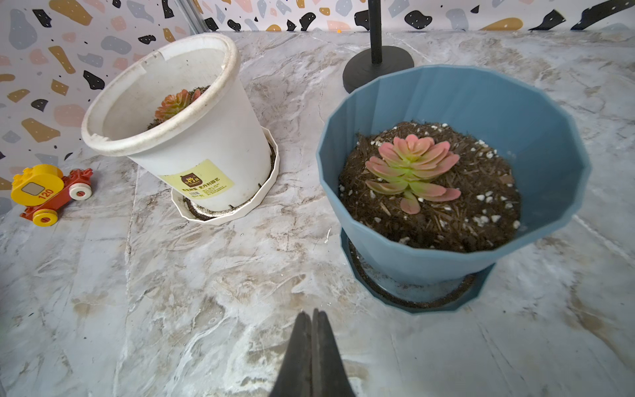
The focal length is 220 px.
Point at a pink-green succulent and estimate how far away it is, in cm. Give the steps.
Pixel: (175, 102)
Edge pixels: (155, 116), (189, 92)
Apparent size = sqrt((189 - 155)**2 + (116 - 92)**2) = 42 px
True size ~ 4.5 cm
Depth = focal length * true size / apparent size = 220 * 4.5 / 42 = 23.6 cm
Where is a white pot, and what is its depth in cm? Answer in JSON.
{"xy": [206, 151], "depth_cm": 20.5}
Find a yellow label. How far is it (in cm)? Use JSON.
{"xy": [201, 182], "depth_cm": 22.6}
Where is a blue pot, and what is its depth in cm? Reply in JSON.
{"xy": [490, 106], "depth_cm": 15.5}
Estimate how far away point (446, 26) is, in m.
0.411
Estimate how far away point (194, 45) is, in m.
0.256
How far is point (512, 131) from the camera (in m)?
0.149
